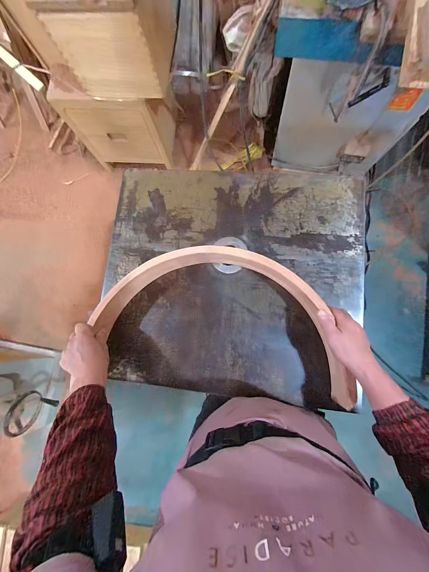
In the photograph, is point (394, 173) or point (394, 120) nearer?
point (394, 120)

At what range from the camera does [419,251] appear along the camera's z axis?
1370mm

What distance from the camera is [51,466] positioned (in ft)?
1.110

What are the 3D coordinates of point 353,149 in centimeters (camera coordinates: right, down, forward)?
(67.2, -66.4, 117.1)

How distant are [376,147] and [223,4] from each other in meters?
1.213

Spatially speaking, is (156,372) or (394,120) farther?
(394,120)

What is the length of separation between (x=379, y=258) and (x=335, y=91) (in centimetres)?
87.4

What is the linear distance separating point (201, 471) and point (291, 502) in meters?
0.108

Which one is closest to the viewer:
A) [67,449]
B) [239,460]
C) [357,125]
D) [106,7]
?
[239,460]

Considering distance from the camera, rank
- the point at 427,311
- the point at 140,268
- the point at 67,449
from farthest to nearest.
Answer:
1. the point at 427,311
2. the point at 140,268
3. the point at 67,449

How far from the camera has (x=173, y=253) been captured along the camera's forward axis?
539 millimetres

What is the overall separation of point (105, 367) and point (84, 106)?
124.2 cm

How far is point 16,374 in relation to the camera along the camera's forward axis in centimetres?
117.2

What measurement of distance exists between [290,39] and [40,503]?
118.8cm

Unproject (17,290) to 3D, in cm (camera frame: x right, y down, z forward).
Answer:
(-114.5, 2.6, 140.5)

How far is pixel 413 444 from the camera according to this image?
339mm

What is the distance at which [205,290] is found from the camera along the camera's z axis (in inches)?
23.51

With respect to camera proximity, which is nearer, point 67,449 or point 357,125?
point 67,449

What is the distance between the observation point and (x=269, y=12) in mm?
759

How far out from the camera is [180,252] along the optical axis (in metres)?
0.539

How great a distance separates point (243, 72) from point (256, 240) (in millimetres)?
730

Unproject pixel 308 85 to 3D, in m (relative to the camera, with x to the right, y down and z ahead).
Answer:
(0.356, -0.764, 0.919)

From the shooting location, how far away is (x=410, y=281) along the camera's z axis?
4.621 ft
